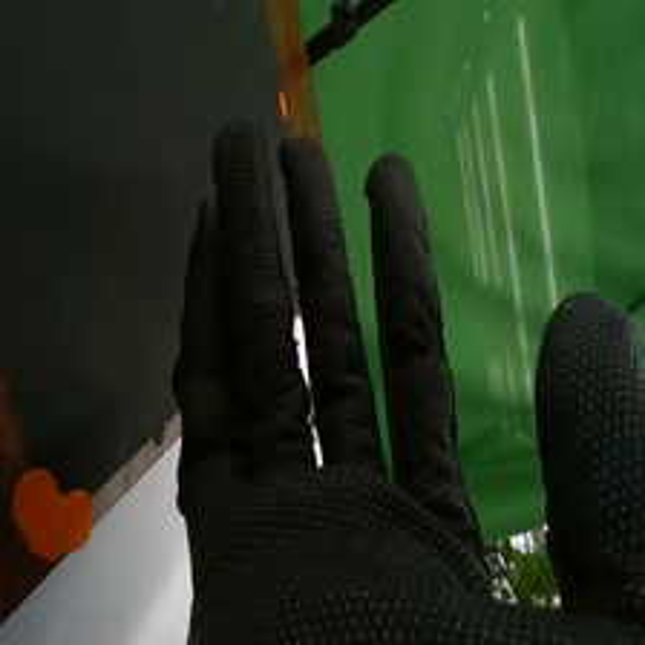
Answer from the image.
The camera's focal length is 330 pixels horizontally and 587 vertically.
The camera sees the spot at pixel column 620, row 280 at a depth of 108.8 centimetres.
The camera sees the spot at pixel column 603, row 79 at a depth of 104.1 centimetres.
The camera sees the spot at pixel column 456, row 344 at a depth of 129.2 centimetres.
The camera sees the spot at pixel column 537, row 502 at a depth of 119.8 centimetres.
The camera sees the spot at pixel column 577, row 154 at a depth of 109.1 centimetres.
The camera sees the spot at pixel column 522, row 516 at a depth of 121.6 centimetres.
